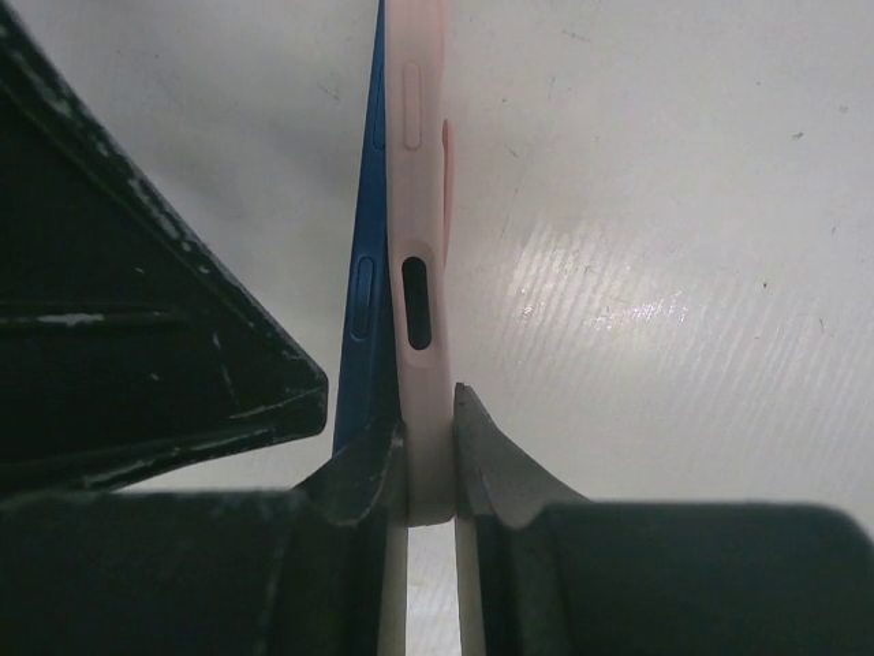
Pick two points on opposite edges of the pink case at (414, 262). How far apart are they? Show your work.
True size ≈ 1.1 cm
Opposite edges: (390, 263), (445, 261)
Size in pixels = √((445 - 390)² + (263 - 261)²) = 55 px
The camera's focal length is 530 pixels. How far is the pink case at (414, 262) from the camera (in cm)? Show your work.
Depth = focal length × true size / size in pixels = 530 × 1.1 / 55 = 10.6 cm
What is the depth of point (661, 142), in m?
0.184
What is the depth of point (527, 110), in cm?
18.3
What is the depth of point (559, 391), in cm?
20.2
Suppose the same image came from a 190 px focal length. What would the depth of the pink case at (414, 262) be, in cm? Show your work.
Depth = focal length × true size / size in pixels = 190 × 1.1 / 55 = 3.8 cm
